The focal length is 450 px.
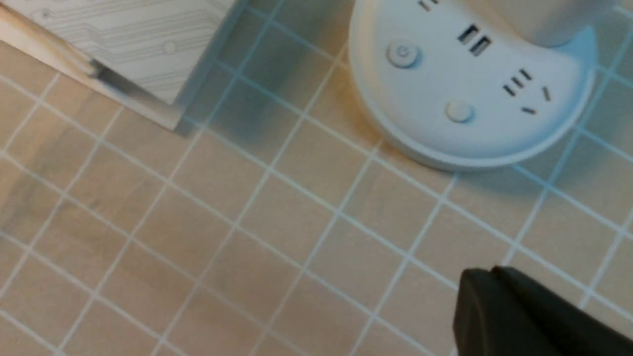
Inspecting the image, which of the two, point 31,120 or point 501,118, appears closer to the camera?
point 501,118

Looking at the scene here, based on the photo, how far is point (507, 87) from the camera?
0.792ft

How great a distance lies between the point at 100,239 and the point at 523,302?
0.798 feet

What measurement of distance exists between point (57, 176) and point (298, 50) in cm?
16.2

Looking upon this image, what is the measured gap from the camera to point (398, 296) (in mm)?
262

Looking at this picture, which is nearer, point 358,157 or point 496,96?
point 496,96

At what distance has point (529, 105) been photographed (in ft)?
0.789

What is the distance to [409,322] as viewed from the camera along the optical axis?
261mm

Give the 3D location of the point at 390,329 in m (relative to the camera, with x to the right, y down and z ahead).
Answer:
(0.038, 0.083, 0.261)

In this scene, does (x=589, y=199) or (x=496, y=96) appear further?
(x=589, y=199)

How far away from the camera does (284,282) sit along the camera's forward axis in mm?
263

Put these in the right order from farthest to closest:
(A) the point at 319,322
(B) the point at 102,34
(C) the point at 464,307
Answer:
(A) the point at 319,322 → (B) the point at 102,34 → (C) the point at 464,307

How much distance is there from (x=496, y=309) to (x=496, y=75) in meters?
0.181

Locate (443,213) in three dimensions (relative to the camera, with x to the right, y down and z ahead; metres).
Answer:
(0.070, 0.016, 0.266)

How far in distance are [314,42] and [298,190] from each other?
92 mm

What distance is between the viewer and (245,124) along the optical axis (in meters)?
0.271

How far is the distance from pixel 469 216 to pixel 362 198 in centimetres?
6.4

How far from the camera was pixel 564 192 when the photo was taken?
0.267 metres

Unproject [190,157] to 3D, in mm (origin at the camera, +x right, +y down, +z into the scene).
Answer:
(-81, -17, 268)

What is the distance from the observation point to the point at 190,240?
264 mm

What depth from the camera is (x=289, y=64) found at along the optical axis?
0.275 metres

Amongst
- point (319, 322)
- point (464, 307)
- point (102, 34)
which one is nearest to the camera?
point (464, 307)

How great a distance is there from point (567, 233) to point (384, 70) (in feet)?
0.473
